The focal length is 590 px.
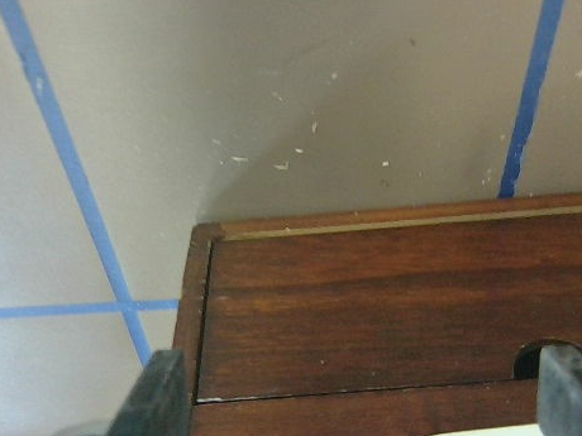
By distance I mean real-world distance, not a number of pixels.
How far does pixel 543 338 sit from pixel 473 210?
88 millimetres

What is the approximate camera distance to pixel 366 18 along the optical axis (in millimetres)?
264

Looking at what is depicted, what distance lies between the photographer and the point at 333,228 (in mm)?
335

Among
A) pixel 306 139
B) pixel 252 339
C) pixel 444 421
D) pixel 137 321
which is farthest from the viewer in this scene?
pixel 137 321

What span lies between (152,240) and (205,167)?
66mm

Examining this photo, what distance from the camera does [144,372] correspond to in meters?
0.131

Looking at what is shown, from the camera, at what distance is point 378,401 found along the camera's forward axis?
0.254 metres

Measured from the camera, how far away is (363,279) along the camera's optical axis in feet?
1.003

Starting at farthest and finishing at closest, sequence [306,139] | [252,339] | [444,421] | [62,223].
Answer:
[62,223] > [306,139] > [252,339] > [444,421]

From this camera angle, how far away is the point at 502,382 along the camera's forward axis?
0.254 m

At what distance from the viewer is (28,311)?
0.402 meters

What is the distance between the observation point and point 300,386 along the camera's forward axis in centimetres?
26.4

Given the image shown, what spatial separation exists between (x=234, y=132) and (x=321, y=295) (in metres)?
0.095

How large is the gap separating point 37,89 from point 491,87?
0.726 ft

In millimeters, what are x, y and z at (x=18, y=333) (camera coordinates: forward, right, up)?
(417, -187, -79)

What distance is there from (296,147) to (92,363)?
244mm

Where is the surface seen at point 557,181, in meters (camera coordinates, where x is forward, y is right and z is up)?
(0.331, 0.152, 0.021)

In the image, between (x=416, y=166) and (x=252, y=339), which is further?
(x=416, y=166)

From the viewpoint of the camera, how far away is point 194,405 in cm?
26.3

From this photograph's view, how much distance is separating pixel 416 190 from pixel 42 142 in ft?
0.663

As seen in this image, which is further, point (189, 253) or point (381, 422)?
point (189, 253)

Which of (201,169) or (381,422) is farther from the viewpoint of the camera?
(201,169)

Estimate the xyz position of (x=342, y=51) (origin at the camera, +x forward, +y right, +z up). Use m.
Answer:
(0.275, 0.024, 0.078)
